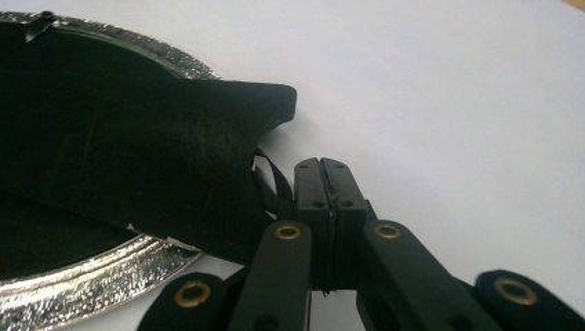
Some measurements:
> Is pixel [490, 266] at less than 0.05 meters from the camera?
nope
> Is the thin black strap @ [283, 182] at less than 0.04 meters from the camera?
nope
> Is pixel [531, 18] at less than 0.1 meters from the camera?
nope
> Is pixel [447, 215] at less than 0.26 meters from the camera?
yep
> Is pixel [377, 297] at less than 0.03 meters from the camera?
nope
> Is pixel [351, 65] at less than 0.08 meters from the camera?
nope
